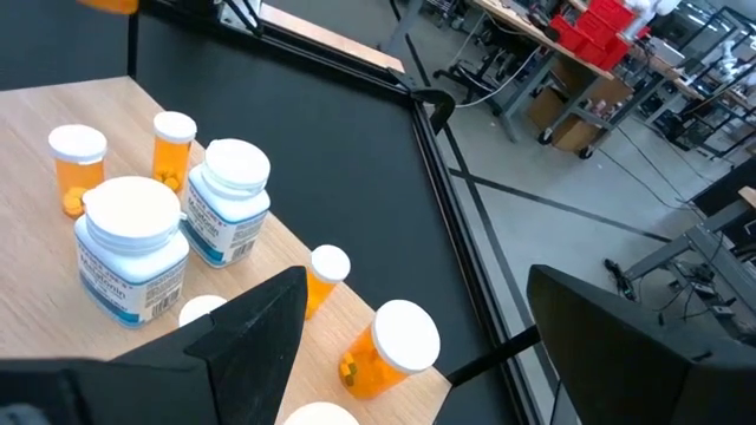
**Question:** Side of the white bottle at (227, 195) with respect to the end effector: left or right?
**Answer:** Left, as far as I can tell.

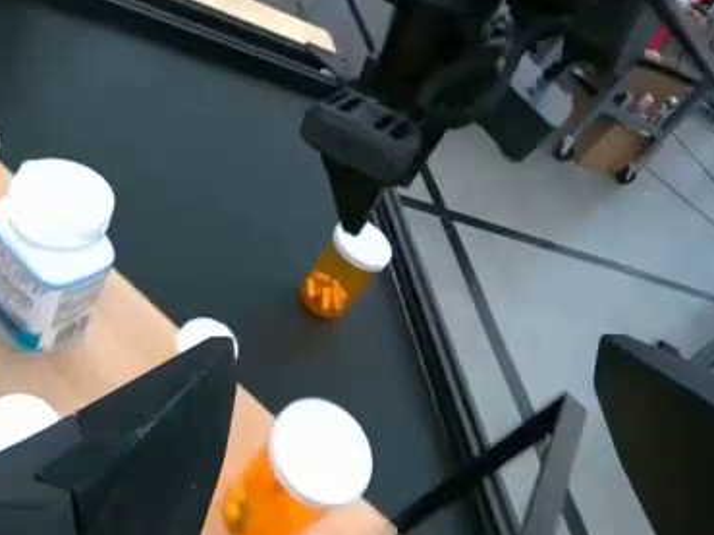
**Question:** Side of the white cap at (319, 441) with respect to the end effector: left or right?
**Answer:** Left, as far as I can tell.

